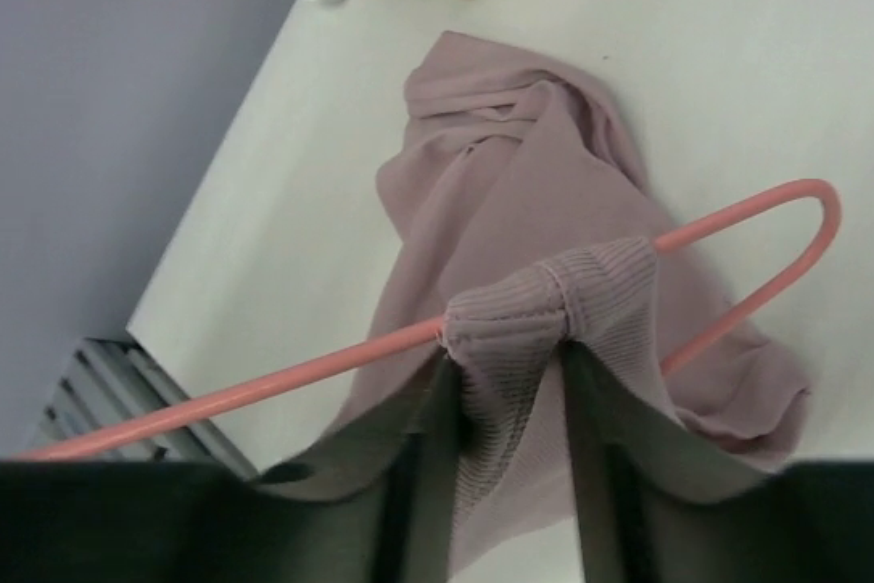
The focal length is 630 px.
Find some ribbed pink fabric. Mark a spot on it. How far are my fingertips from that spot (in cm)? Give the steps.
Where the fingertips would meet: pixel (512, 358), depth ≈ 14.9 cm
Ribbed pink fabric: pixel (515, 171), depth ≈ 33.9 cm
Ahead = object depth - fingertip depth = 33.9 - 14.9 = 19.0 cm
Right of the fingertips ≈ 0.0 cm
Down from the fingertips ≈ -7.5 cm
Total distance = sqrt(ahead^2 + right^2 + down^2) = sqrt(19.0^2 + 0.0^2 + (-7.5)^2) = 20.4 cm
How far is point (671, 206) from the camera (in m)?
0.331
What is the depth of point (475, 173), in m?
0.366
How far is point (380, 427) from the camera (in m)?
0.093
